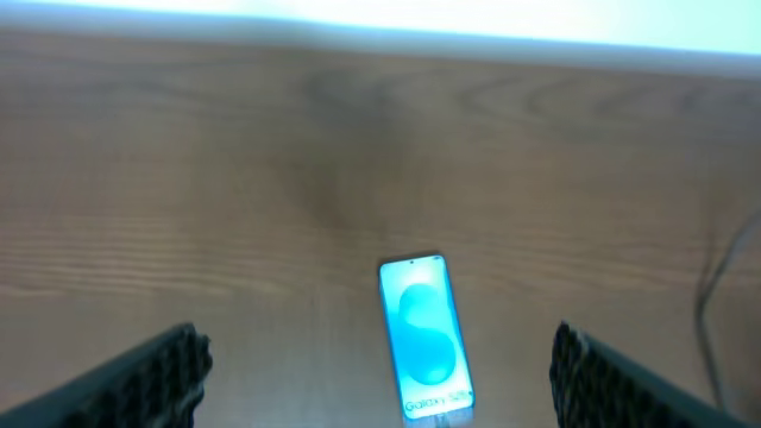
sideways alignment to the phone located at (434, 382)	Right: 0.051 m.
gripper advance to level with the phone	0.199 m.
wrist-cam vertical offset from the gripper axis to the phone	Down: 0.246 m.
